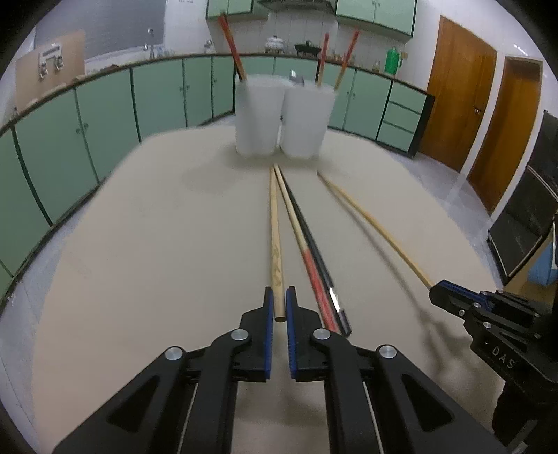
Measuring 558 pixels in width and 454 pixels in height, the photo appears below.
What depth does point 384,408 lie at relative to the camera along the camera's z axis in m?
0.046

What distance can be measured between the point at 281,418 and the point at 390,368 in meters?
0.092

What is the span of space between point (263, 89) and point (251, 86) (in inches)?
0.65

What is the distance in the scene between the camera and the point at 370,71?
142.5cm

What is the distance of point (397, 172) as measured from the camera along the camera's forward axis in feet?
1.176

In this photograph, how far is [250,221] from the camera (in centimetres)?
22.1

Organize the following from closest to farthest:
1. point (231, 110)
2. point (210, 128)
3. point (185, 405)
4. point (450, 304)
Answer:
1. point (185, 405)
2. point (450, 304)
3. point (210, 128)
4. point (231, 110)

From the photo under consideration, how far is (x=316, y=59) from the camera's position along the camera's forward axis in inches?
60.18

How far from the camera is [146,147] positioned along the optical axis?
339 mm

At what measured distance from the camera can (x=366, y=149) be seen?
1.350 feet

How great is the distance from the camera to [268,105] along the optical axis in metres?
0.257

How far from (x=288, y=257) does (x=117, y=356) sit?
0.172 m

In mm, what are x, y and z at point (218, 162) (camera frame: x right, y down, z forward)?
(-92, -114, 300)

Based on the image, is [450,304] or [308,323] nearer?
[308,323]

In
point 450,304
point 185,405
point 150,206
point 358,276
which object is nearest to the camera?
point 185,405

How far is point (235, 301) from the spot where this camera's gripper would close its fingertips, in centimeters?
4.6

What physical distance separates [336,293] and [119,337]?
0.597 ft

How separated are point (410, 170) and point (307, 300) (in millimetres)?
2014

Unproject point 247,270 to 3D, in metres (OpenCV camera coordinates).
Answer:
(-0.027, 0.028, 0.179)

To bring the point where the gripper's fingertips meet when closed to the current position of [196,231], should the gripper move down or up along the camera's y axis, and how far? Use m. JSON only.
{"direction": "up", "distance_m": 0.041}

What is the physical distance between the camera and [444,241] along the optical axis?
23.4 cm

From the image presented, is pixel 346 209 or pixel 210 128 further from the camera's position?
pixel 210 128

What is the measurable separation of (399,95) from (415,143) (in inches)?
21.15

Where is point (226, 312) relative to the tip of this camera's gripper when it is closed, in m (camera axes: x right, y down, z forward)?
(-0.040, 0.021, 0.021)

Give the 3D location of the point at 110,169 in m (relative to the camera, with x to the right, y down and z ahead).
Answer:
(-1.146, -0.464, 1.065)

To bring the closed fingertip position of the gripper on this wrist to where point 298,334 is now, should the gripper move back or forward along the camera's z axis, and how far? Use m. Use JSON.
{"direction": "back", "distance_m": 0.049}

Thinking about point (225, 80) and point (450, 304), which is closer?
point (450, 304)
